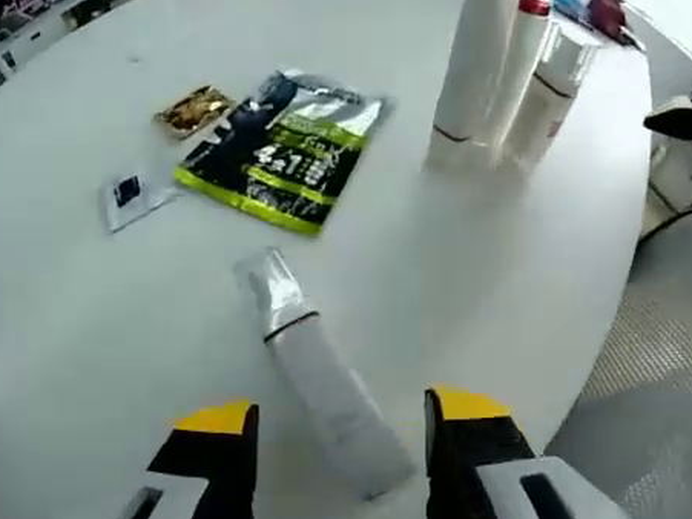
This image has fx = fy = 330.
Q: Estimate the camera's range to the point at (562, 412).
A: 14.2 cm.
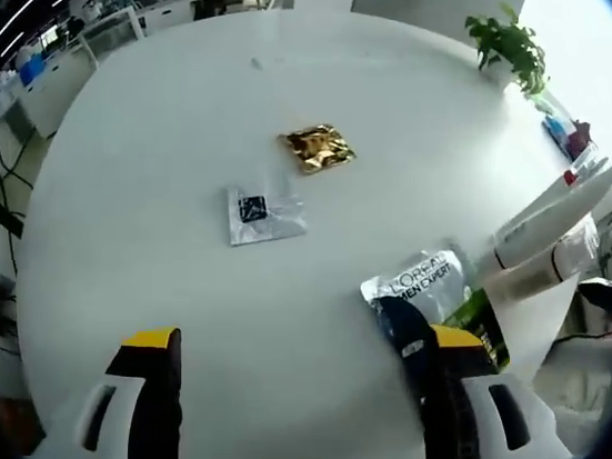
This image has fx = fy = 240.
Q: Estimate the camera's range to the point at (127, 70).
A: 34.1 cm.
